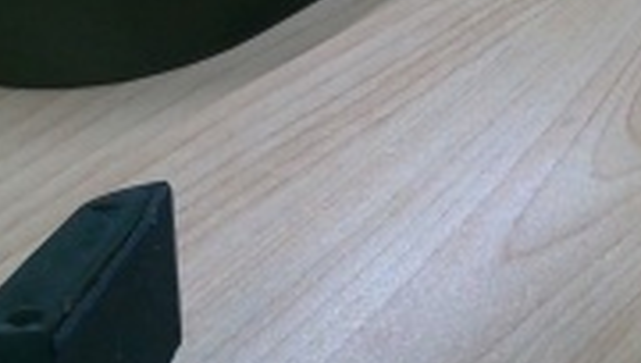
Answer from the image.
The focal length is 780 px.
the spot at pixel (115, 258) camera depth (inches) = 3
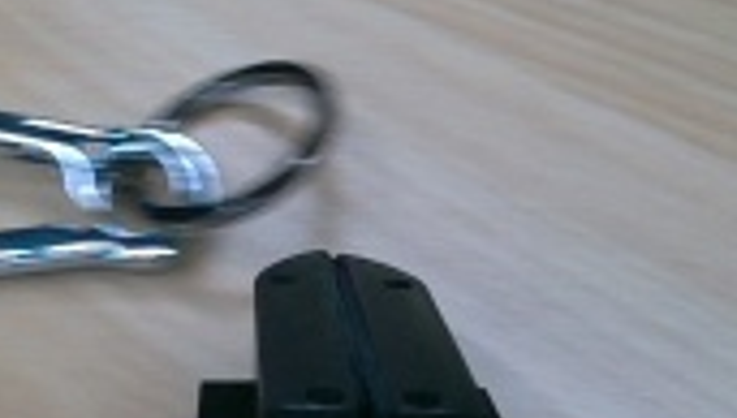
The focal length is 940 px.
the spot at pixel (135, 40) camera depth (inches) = 5
